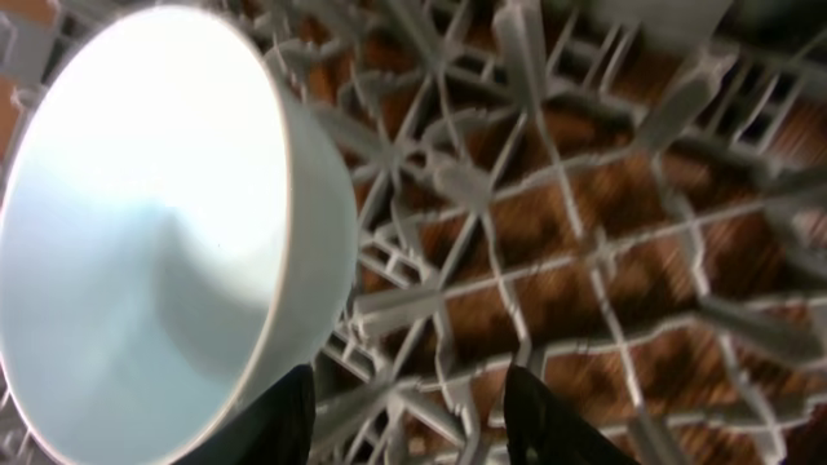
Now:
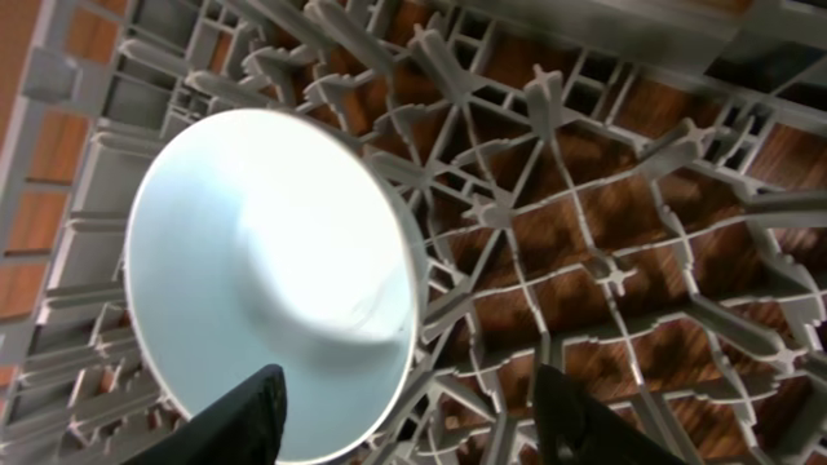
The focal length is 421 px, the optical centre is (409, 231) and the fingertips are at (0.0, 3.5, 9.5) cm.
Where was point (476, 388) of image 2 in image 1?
[443, 404]
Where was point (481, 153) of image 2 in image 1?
[454, 126]
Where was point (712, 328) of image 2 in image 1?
[727, 337]
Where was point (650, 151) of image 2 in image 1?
[649, 117]
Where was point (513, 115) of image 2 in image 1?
[494, 86]
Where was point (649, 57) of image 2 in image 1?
[648, 15]
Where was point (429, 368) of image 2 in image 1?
[390, 380]
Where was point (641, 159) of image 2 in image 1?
[640, 129]
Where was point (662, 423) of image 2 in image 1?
[665, 454]
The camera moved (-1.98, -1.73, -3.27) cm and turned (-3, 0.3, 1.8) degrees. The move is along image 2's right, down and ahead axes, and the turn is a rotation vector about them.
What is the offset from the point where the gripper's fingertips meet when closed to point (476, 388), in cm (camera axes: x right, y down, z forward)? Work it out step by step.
Same point in image 1: (443, 404)
Lens distortion: small
Corrected for the turn = (443, 404) rotated by (3, -0.3, -1.8) degrees = (445, 378)
Parallax in x = 445 - 476 = -31 px
Pixels from centre = 445 - 409 = 36 px
Depth = (focal length * move right - pixels from centre * move ahead) / parallax = (421 * (-1.98) - 36 * (-3.27)) / (-31) = (-833.58 - (-117.72)) / (-31) = -715.86 / (-31) = 23.1 cm
Right of the camera = (x - centre x) * depth / focal length = (476 - 409) * 23.1 / 421 = 3.7 cm
Down from the camera = (y - centre y) * depth / focal length = (388 - 231) * 23.1 / 421 = 8.6 cm
Offset = (right, down, depth) - fingertips = (3.7, 8.6, 23.1) - (0.0, 3.5, 9.5) = (3.7, 5.1, 13.6) cm
If I closed now, would that point be between the fingertips? no
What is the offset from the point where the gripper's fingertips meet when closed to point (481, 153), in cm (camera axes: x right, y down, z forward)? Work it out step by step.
Same point in image 1: (454, 126)
Lens distortion: small
Corrected for the turn = (454, 126) rotated by (3, -0.3, -1.8) degrees = (449, 101)
Parallax in y = 101 - 153 = -52 px
Pixels from centre = 101 - 231 = -130 px
Depth = (focal length * move down - pixels from centre * move ahead) / parallax = (421 * (-1.73) - (-130) * (-3.27)) / (-52) = (-728.33 - 425.1) / (-52) = -1153.43 / (-52) = 22.2 cm
Right of the camera = (x - centre x) * depth / focal length = (481 - 409) * 22.2 / 421 = 3.8 cm
Down from the camera = (y - centre y) * depth / focal length = (153 - 231) * 22.2 / 421 = -4.1 cm
Offset = (right, down, depth) - fingertips = (3.8, -4.1, 22.2) - (0.0, 3.5, 9.5) = (3.8, -7.6, 12.7) cm
If I closed now, would that point be between the fingertips? no
